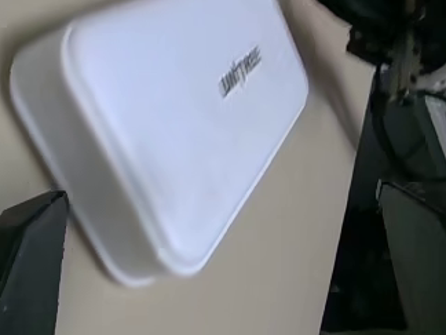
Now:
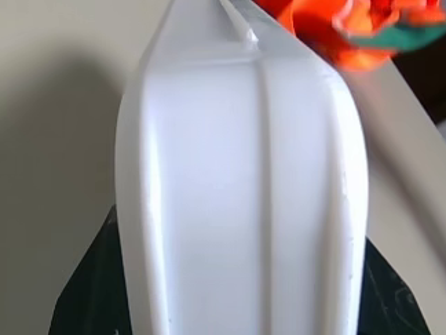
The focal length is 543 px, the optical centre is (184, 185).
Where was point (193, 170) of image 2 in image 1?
moved
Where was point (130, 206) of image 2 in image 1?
moved
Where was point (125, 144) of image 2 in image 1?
moved
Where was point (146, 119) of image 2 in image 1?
moved
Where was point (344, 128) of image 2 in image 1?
moved
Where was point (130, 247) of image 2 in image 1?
moved
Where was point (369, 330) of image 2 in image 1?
on the gripper
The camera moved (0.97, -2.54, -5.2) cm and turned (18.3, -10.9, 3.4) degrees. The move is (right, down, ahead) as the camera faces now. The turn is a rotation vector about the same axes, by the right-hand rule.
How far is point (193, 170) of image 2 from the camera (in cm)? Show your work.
Same point in image 1: it moved, so can't triangulate
Depth: about 6.7 cm
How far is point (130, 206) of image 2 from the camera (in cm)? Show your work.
Same point in image 1: it moved, so can't triangulate
Depth: about 6.9 cm
